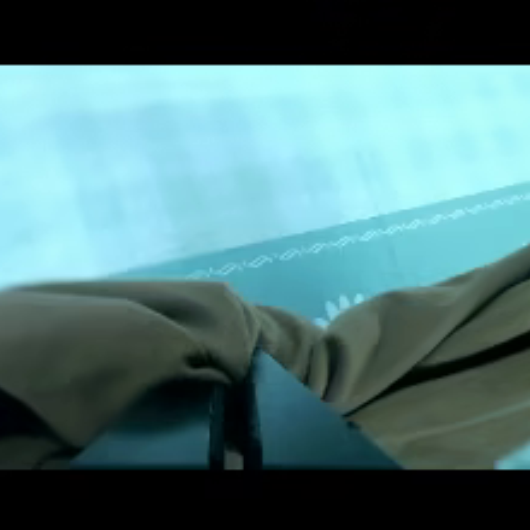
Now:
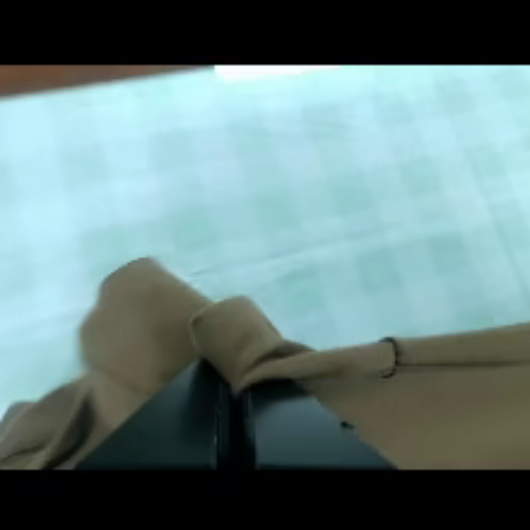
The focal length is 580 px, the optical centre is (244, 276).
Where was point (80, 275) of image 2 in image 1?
out of view
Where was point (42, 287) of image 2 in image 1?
out of view
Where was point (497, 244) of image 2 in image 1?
[332, 101]
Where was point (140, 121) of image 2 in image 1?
out of view
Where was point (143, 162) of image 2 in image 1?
out of view
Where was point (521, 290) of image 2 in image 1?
[349, 142]
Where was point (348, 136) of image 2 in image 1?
out of view
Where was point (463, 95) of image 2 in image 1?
out of view
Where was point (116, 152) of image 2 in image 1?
out of view
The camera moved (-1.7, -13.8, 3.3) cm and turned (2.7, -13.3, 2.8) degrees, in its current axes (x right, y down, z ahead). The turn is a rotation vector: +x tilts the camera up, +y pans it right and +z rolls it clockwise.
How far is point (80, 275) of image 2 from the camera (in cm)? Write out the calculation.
In image 1: out of view, so can't triangulate
Depth by eye ≈ 47.4 cm
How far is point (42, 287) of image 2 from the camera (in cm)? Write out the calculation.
In image 1: out of view, so can't triangulate
Depth by eye ≈ 46.4 cm
